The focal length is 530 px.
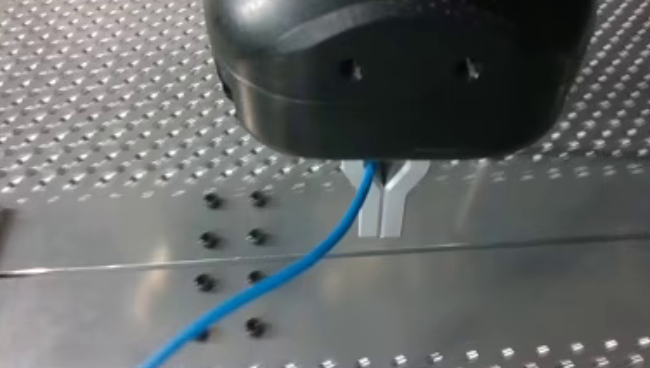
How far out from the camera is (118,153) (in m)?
0.378

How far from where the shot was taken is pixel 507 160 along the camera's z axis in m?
0.375

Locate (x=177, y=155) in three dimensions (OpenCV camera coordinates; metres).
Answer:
(-0.104, -0.020, 0.377)

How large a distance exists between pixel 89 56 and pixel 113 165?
12.6 centimetres

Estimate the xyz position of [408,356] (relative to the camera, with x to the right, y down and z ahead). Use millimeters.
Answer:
(46, 95, 287)

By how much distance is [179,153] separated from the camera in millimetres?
378

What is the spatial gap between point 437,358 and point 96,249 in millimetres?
215

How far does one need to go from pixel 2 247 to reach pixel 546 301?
1.087 feet

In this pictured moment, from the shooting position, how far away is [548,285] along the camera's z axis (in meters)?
0.314

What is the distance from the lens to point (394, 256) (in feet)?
1.072

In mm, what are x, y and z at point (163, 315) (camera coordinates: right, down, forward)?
(-92, 75, 302)

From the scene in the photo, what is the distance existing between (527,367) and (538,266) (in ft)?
0.216

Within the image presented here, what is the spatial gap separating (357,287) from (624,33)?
13.80 inches

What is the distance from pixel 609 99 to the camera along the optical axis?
0.415 meters

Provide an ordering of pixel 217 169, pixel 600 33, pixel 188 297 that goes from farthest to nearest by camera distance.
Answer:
pixel 600 33 → pixel 217 169 → pixel 188 297

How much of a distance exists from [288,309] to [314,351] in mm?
29

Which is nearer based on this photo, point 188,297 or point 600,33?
point 188,297

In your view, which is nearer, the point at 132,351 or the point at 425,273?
the point at 132,351

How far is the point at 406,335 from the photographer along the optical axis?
0.966 ft

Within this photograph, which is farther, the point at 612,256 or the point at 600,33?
the point at 600,33

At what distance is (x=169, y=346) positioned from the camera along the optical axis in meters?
0.289

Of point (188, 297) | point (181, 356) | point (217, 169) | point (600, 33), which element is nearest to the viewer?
point (181, 356)

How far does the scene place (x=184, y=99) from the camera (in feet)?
1.353
